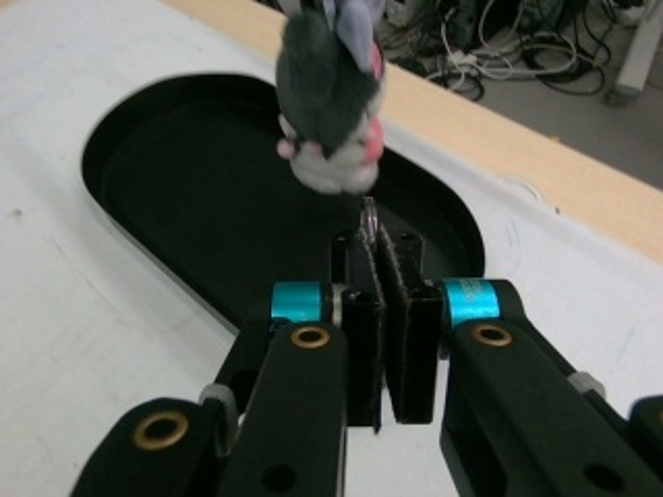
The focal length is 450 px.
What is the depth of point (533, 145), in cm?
37.0
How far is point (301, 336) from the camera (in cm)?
7.2
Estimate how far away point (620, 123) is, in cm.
128.9
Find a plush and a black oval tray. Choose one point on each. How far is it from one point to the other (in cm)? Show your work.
Plush: pixel (330, 63), depth ≈ 18.6 cm
Black oval tray: pixel (189, 179), depth ≈ 33.7 cm
Offset across the image ≈ 10.6 cm
Depth offset = 33.7 - 18.6 = 15.1 cm
Distance = √(offset across the image² + depth offset²) = √(10.6² + 15.1²) = 18.4 cm
